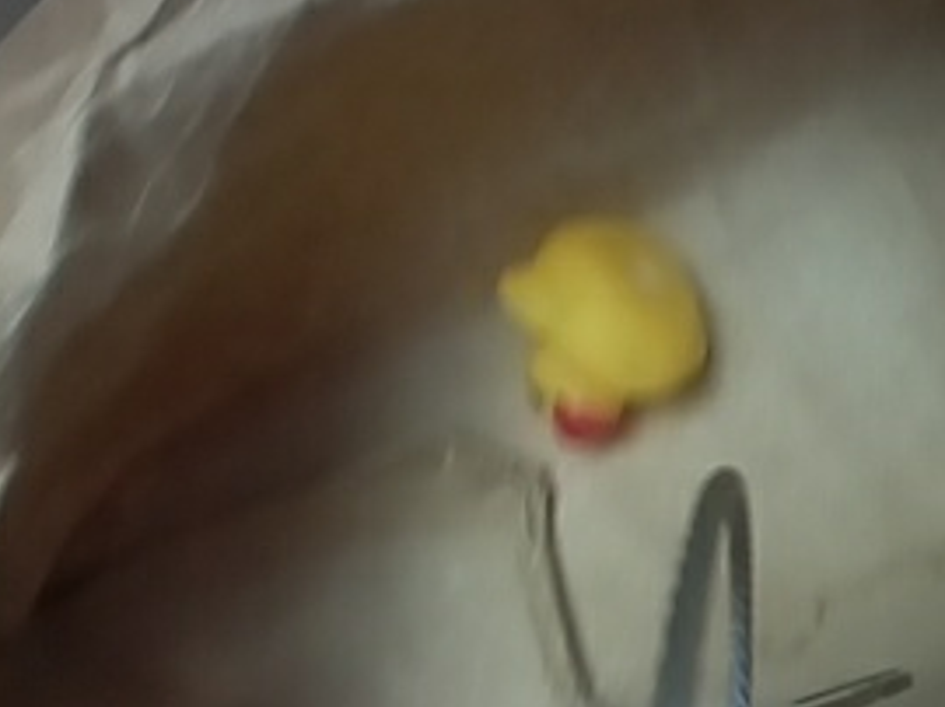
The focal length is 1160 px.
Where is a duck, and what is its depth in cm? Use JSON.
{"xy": [610, 313], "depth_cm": 18.0}
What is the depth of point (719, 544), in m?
0.194
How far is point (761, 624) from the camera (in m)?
0.193
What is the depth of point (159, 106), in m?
0.108
